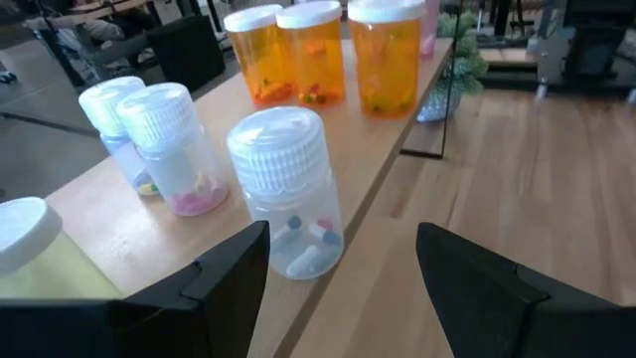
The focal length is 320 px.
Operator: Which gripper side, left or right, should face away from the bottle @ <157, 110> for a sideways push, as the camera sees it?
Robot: Right.
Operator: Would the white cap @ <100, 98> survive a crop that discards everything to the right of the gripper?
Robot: Yes.
